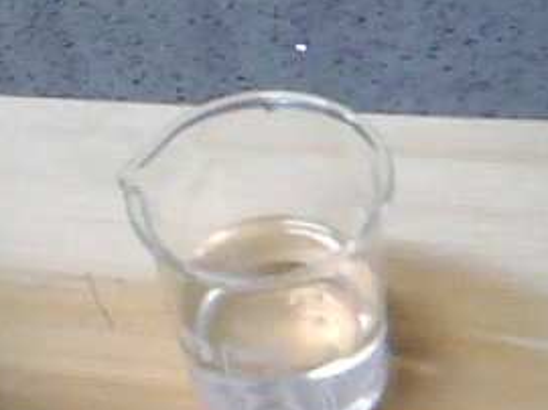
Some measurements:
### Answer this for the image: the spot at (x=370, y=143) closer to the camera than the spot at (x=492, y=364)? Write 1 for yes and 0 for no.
1

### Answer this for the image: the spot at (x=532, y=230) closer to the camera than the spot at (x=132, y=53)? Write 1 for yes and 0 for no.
1

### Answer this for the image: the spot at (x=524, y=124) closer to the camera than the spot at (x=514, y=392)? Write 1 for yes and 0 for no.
0

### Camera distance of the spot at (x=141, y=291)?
about 243 mm

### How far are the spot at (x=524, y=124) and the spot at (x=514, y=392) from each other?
about 88 mm

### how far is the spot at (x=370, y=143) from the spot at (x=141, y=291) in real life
about 83 mm

